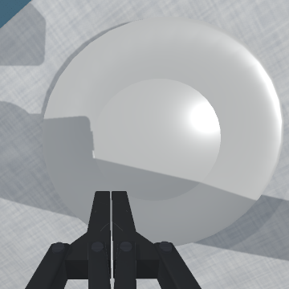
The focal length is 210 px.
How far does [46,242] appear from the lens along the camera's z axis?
0.779 feet

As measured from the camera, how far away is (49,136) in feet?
0.618

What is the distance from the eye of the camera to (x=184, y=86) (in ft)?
0.670

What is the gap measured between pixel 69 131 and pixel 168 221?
138 millimetres

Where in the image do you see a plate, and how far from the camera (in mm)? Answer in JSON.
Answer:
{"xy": [165, 127], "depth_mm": 212}

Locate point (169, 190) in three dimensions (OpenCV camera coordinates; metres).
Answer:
(0.024, 0.047, 0.230)

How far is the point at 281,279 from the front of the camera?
278 millimetres

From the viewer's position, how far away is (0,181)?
0.695ft

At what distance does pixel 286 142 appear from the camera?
233 mm

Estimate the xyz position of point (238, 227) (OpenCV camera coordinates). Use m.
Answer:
(0.098, 0.090, 0.255)

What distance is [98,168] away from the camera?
0.216 meters

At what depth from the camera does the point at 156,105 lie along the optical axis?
0.206 metres
